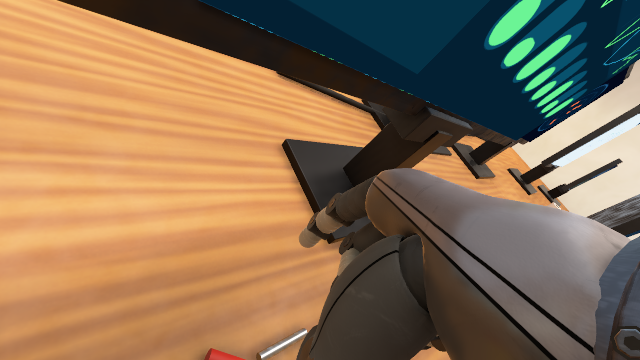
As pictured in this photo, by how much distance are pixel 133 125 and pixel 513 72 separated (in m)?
0.498

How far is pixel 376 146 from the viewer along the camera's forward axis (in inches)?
18.91

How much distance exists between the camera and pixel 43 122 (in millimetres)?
279

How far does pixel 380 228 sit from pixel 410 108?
0.914 ft

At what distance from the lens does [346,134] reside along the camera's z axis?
67.9cm

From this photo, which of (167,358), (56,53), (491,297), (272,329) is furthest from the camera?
(56,53)

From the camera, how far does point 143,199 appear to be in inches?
11.54

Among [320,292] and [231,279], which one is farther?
[320,292]

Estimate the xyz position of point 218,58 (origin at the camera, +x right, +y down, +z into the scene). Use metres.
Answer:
(-0.202, -0.242, 0.540)

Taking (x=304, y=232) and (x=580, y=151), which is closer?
(x=304, y=232)

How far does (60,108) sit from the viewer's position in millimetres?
298

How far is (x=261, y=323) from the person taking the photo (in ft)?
0.950

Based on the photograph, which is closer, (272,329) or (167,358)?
(167,358)

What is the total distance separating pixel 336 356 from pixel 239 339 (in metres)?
0.234

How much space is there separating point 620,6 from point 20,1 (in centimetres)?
75.5

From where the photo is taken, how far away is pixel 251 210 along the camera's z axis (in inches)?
14.53

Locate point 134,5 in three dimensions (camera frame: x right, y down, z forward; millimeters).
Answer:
(-91, -86, 134)

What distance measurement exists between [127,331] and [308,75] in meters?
0.257

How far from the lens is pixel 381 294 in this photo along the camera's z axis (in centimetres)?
7.1

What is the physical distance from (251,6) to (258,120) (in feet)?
1.174

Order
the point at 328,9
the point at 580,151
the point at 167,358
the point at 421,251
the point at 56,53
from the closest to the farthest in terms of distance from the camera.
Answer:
the point at 421,251
the point at 328,9
the point at 167,358
the point at 56,53
the point at 580,151

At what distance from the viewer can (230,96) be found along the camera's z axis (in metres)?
0.490

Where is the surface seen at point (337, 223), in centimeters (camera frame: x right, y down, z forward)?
(1.1, 2.7, 16.8)
